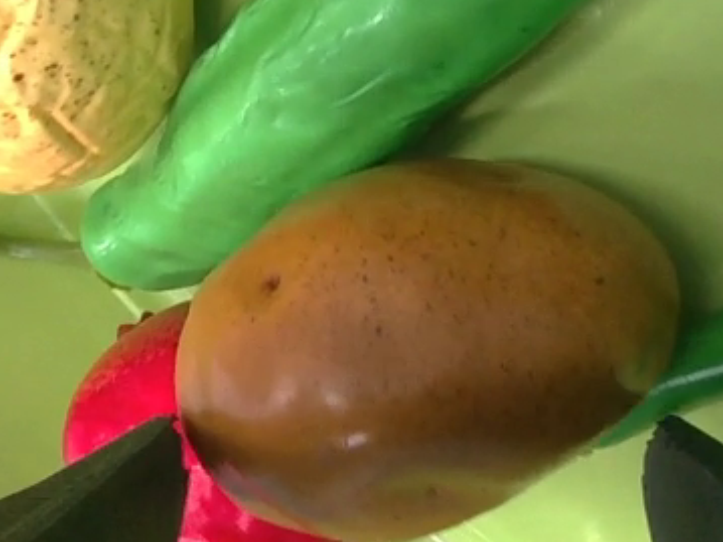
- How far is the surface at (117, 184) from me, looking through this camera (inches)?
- From the viewpoint of this photo, the surface at (117, 184) is 7.9 inches away.
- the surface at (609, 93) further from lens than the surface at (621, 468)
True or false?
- false
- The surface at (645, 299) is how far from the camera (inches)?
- Seen from the camera, the surface at (645, 299) lies at a depth of 4.8 inches.
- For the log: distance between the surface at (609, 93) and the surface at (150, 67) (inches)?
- The vector from the surface at (609, 93) to the surface at (150, 67) has a length of 3.2 inches.
